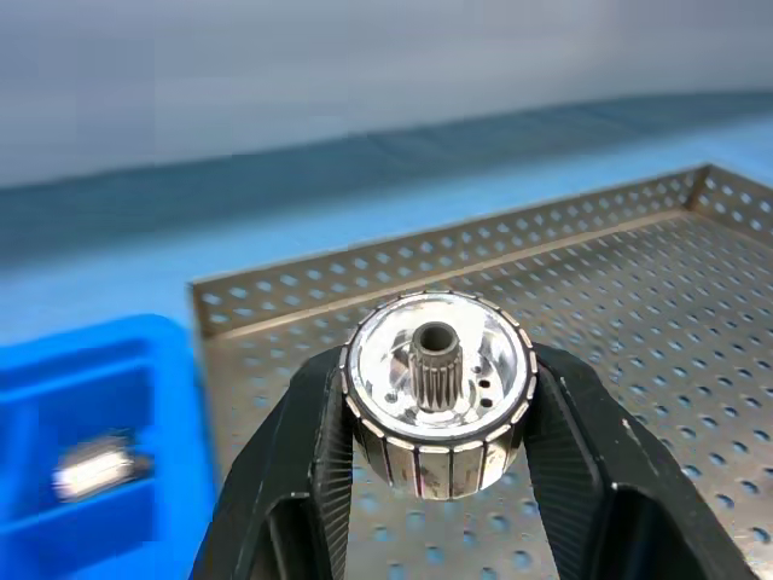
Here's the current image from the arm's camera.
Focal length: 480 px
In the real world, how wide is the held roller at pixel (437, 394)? That'd be about 0.032 m.
